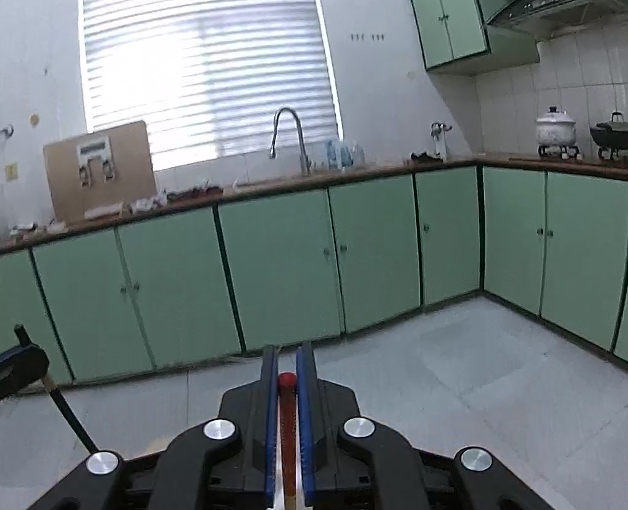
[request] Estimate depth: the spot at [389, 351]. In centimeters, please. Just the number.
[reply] 170.0
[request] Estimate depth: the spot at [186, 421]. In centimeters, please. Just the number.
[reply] 133.0
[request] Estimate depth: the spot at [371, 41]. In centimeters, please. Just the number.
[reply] 213.0
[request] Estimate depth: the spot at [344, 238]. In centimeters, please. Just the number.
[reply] 172.3
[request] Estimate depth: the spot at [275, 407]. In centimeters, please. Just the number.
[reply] 9.2
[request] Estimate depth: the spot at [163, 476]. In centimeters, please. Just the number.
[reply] 5.9
